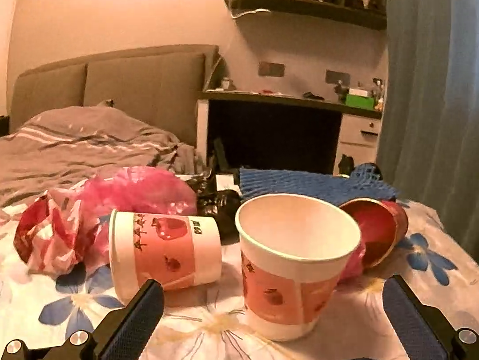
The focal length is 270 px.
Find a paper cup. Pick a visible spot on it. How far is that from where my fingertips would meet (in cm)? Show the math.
Where the fingertips would meet: pixel (272, 277), depth ≈ 13.1 cm
Paper cup: pixel (295, 266), depth ≈ 12.8 cm
Ahead = object depth - fingertip depth = 12.8 - 13.1 = -0.3 cm
Right of the fingertips ≈ 1.1 cm
Down from the fingertips ≈ -0.6 cm
Distance = √(ahead² + right² + down²) = √((-0.3)² + 1.1² + (-0.6)²) = 1.3 cm
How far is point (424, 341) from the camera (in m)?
0.069
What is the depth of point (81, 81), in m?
1.371
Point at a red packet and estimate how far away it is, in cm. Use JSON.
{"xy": [53, 235], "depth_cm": 18.0}
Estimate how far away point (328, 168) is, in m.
1.433
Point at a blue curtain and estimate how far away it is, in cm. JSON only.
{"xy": [477, 79], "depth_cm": 58.0}
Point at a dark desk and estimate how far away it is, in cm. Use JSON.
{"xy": [277, 137], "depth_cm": 155.1}
